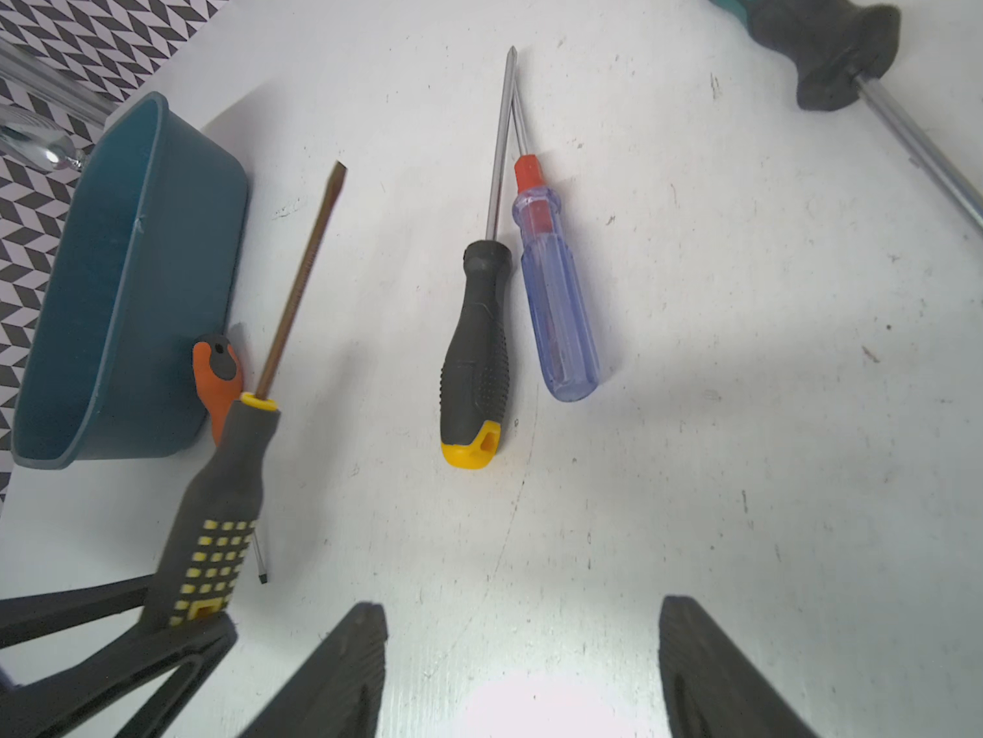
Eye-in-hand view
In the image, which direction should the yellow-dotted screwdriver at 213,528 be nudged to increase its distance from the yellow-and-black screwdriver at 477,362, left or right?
left

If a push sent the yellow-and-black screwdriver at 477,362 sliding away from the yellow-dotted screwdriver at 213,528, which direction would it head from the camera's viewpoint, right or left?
right

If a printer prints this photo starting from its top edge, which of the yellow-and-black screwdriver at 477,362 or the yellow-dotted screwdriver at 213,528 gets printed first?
the yellow-and-black screwdriver

